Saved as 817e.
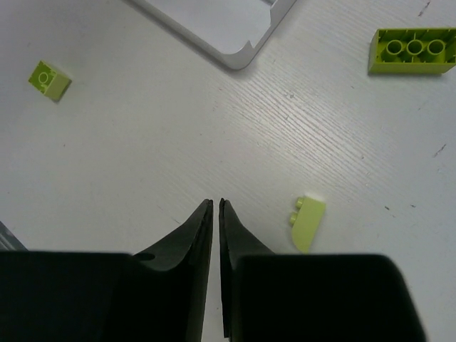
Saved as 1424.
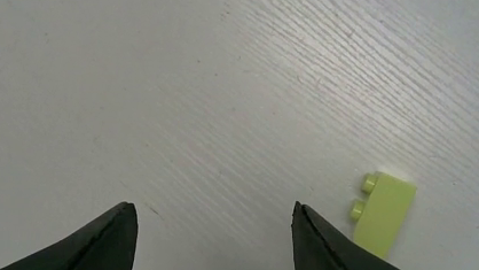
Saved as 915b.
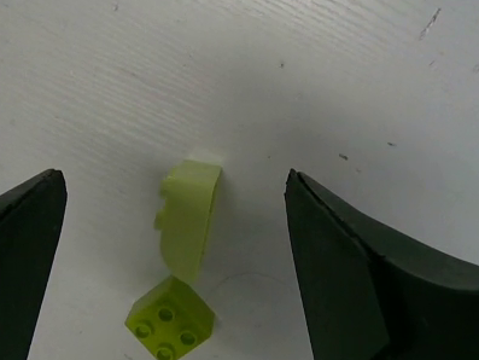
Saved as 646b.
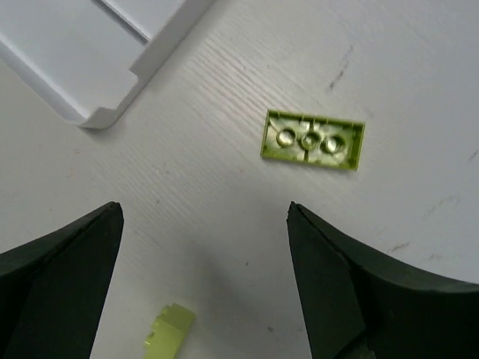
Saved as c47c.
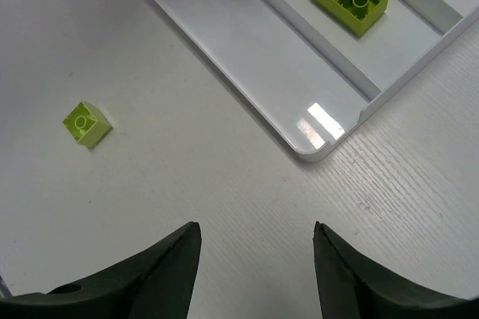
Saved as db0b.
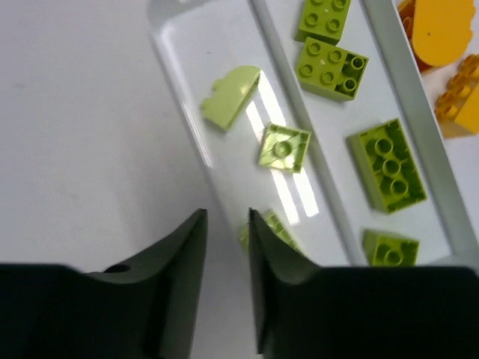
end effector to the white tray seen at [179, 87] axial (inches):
5
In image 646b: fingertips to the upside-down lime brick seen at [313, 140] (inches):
4
